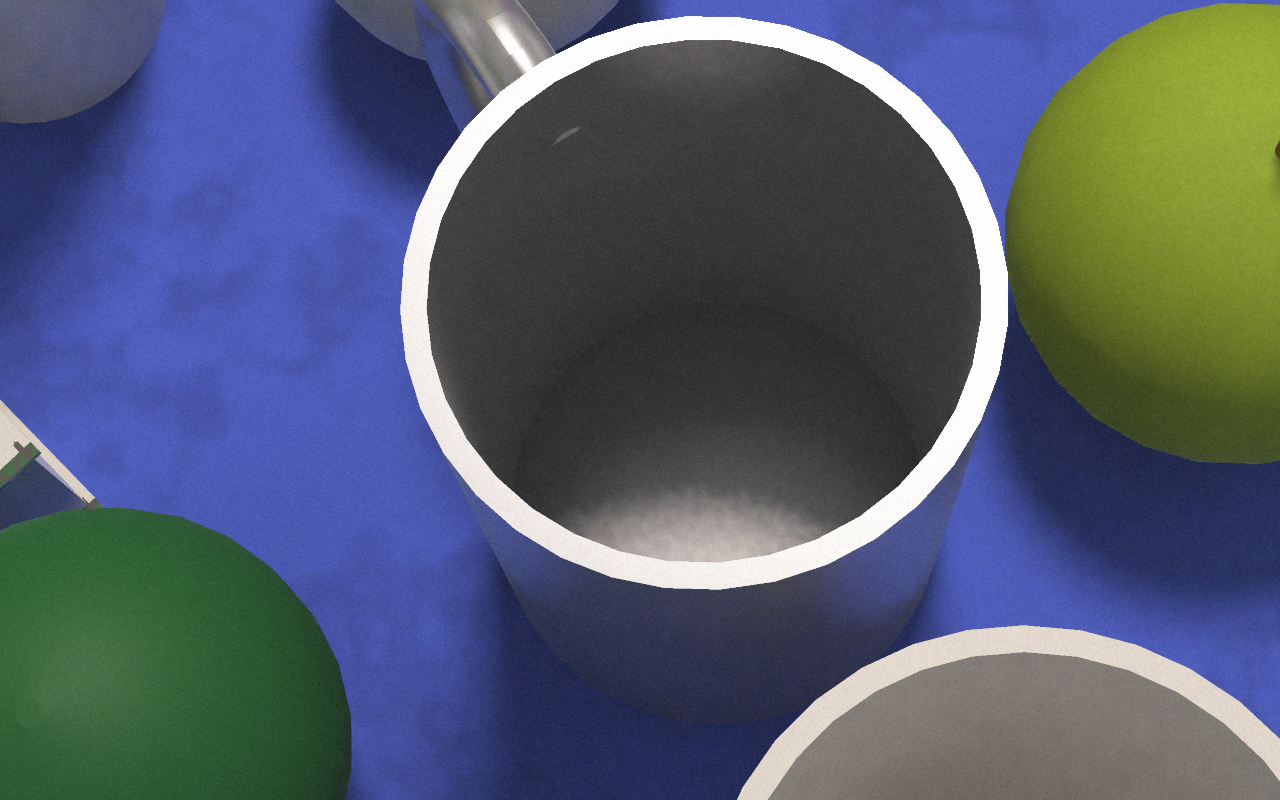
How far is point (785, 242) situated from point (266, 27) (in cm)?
10.6

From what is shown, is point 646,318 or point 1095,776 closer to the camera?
point 1095,776

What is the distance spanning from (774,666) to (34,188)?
0.15 meters

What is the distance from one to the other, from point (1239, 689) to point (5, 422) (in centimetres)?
18.5

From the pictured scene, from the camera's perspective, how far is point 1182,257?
293 mm

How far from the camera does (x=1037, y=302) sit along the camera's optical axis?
312 millimetres

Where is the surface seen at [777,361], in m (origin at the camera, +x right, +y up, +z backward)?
(0.021, 0.006, -0.346)

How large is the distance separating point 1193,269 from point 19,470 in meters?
0.17

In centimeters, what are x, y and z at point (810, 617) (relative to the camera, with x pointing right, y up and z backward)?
(2.1, -2.6, -26.8)

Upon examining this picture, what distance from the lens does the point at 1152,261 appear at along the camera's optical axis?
29.4 centimetres

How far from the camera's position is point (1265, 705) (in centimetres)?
33.1

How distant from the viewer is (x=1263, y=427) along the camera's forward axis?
303 millimetres

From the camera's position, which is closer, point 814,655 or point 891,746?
point 891,746

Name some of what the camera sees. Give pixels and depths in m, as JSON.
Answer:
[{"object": "mug", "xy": [700, 345], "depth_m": 0.348}]

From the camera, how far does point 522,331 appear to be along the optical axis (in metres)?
0.32

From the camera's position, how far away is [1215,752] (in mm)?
250

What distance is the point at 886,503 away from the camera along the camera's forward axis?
0.24m

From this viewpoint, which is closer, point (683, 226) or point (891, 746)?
point (891, 746)
